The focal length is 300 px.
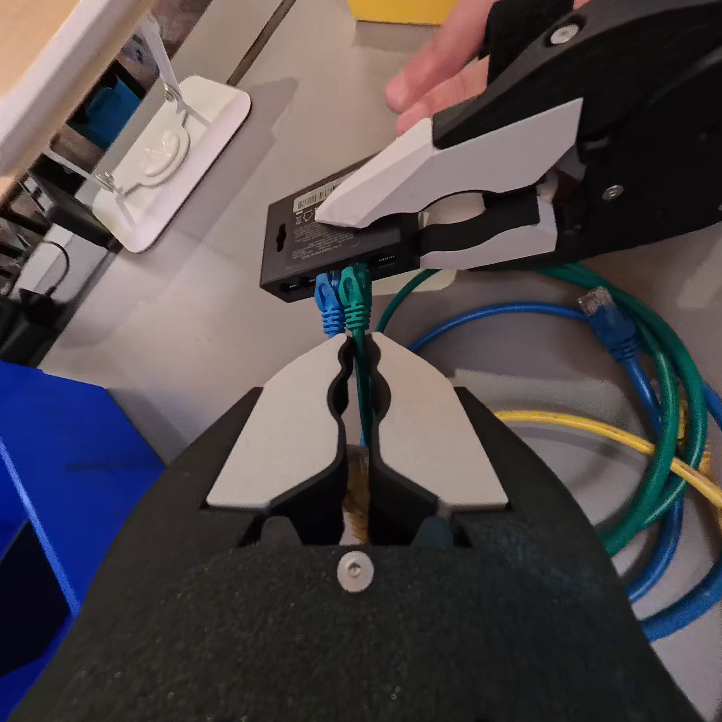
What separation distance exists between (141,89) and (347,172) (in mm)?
2140

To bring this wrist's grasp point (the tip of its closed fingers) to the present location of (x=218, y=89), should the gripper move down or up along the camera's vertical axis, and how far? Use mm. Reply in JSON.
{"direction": "up", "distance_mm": 321}

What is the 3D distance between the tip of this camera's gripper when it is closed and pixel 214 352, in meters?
0.185

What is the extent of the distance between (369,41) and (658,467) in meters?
0.420

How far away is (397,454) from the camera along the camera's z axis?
0.073 m

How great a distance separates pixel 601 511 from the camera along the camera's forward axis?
155 mm

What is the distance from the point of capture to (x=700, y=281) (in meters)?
0.163

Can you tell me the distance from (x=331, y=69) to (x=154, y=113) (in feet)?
0.911

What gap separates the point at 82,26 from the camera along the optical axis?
211mm

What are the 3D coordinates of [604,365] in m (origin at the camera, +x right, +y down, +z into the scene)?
(0.136, 0.003, 0.169)

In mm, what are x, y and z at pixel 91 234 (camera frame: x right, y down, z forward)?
(-318, -149, 356)

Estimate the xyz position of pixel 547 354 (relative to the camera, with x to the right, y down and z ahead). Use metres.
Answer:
(0.111, -0.004, 0.181)

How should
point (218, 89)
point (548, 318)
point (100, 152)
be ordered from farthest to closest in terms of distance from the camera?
1. point (100, 152)
2. point (218, 89)
3. point (548, 318)

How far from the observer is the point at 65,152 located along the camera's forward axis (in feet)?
6.665

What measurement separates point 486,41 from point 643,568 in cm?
23.1

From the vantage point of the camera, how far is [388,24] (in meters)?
0.297

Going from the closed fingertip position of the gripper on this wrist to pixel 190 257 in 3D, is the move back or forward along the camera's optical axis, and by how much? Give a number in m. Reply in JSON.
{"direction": "forward", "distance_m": 0.175}

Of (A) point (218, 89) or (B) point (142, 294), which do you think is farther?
(A) point (218, 89)

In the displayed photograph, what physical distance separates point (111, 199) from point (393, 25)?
38.6cm

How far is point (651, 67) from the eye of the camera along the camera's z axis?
0.075 metres

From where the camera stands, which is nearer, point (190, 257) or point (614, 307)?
point (614, 307)

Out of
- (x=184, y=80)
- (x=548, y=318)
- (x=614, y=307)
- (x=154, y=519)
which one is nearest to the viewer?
(x=154, y=519)

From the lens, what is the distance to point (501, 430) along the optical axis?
0.080 metres

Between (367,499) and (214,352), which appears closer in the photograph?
(367,499)

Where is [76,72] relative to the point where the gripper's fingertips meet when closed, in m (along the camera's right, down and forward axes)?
(-0.209, -0.203, 0.081)

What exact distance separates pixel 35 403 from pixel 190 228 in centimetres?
21.3

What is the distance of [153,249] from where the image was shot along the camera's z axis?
0.343m
